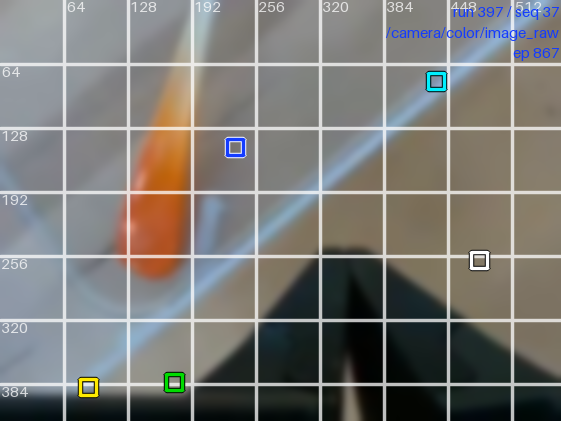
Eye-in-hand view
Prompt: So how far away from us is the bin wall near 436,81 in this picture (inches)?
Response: 5.7 in.

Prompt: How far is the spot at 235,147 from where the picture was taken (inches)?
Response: Maybe 6.2 in.

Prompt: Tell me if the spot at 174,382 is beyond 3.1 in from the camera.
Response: yes

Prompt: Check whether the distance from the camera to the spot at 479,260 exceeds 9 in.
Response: no

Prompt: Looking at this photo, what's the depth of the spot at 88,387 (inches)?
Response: Its depth is about 6.6 in.

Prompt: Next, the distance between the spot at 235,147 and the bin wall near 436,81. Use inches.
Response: That's roughly 2.2 in.

